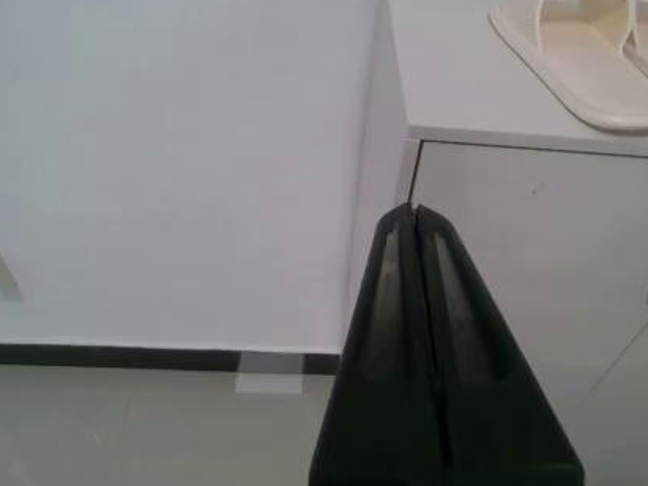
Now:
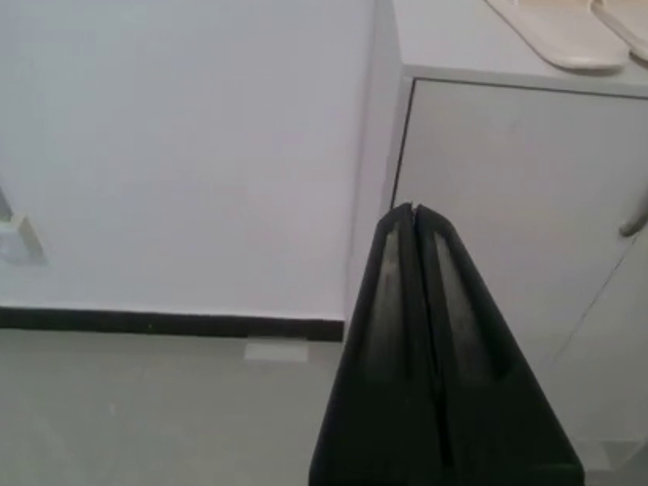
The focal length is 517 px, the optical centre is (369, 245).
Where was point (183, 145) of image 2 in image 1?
[165, 179]
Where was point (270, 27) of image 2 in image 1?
[258, 56]
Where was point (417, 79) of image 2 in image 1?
[424, 141]
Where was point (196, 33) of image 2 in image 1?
[177, 62]
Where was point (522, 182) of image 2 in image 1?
[543, 248]
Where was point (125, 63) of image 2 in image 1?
[99, 94]
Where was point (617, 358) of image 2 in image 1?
[636, 416]
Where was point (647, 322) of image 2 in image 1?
out of view
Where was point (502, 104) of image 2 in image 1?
[523, 169]
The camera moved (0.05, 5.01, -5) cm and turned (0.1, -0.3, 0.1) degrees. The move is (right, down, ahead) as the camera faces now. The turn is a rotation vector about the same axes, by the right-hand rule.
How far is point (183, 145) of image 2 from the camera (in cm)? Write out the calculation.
In image 1: (165, 179)
Lens distortion: small
Without the rotation = (165, 179) rotated by (-0.1, 0.3, -0.1) degrees = (168, 180)
Shift in y = 180 − 145 = 35 px
Pixels from centre = 180 − 245 = -65 px
Depth = (focal length × move down − pixels from centre × move ahead) ÷ shift = (517 × 5.01 − (-65) × (-5)) ÷ 35 = (2590.17 − 325) ÷ 35 = 2265.17 ÷ 35 = 64.7 cm
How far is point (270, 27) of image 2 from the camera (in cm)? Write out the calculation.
In image 1: (258, 56)
Lens distortion: small
Without the rotation = (258, 56) rotated by (-0.1, 0.3, -0.1) degrees = (261, 57)
Shift in y = 57 − 27 = 30 px
Pixels from centre = 57 − 245 = -188 px
Depth = (focal length × move down − pixels from centre × move ahead) ÷ shift = (517 × 5.01 − (-188) × (-5)) ÷ 30 = (2590.17 − 940) ÷ 30 = 1650.17 ÷ 30 = 55.0 cm
